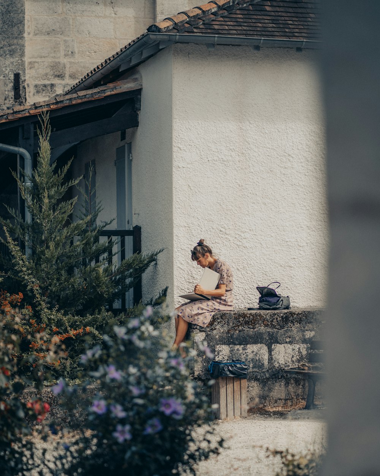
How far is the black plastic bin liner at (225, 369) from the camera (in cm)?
1313.3
